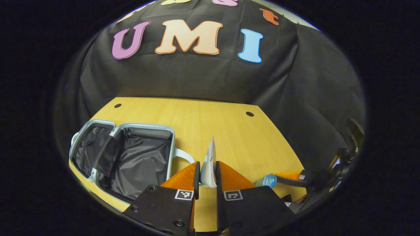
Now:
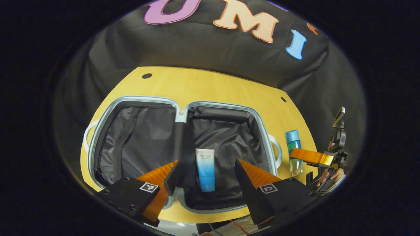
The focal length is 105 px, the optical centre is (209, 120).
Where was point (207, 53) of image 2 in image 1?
[159, 82]
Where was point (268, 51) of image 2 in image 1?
[217, 64]
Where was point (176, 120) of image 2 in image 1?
[109, 134]
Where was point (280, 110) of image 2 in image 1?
[237, 126]
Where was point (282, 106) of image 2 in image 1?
[244, 121]
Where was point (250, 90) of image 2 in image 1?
[202, 110]
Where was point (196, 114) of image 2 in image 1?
[129, 133]
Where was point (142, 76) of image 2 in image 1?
[114, 106]
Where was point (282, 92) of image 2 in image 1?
[252, 106]
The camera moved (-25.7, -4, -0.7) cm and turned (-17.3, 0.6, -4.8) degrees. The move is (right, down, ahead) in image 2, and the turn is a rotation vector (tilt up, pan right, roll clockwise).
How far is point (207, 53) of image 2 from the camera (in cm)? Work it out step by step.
In image 1: (159, 82)
Lens distortion: too large to triangulate
Depth ≈ 43.1 cm
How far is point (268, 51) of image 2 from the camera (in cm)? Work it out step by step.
In image 1: (217, 64)
Lens distortion: too large to triangulate
Depth ≈ 39.9 cm
